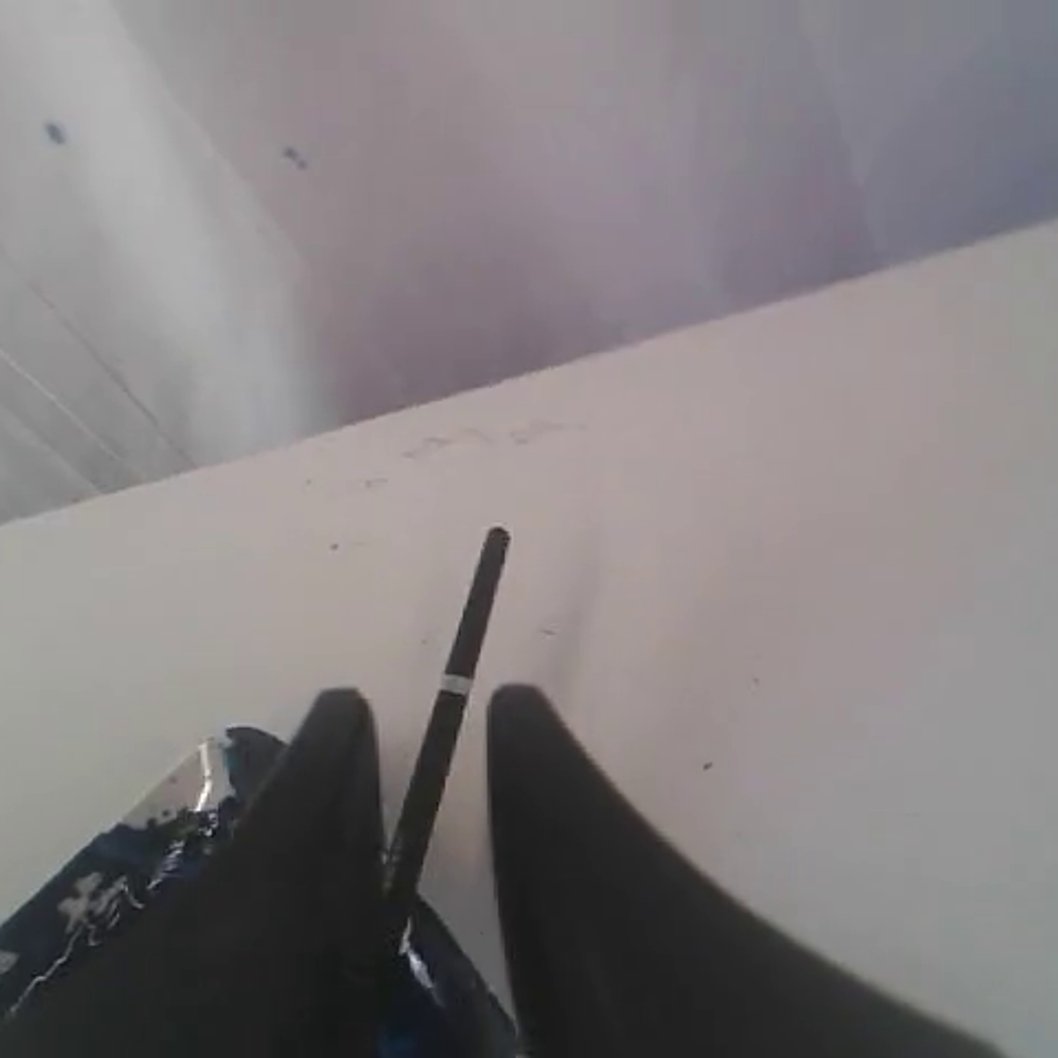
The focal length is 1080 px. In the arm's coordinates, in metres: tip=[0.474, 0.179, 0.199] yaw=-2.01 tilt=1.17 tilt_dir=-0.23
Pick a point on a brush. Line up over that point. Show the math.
Brush: pixel (470, 618)
Spot straight below the gripper: below the image
Offset right in the image ~ -0.060 m
Offset up in the image ~ 0.158 m
Image right, in the arm's axes = (cos(yaw), sin(yaw)) = (cos(-2.01), sin(-2.01)) = (-0.425, -0.905)
Image up, in the arm's axes = (-sin(yaw), cos(yaw)) = (0.905, -0.425)
Move = offset right * image right + offset up * image up = -0.060 * (-0.425, -0.905) + 0.158 * (0.905, -0.425) = (0.168, -0.013) m
Target = tip + move = (0.474, 0.179) + (0.168, -0.013) = (0.642, 0.166) m
Length of the move = sqrt(0.168**2 + (-0.013)**2) = 0.169 m
Lined up already (within 0.02 m)? 0.169 >= 0.02, so no
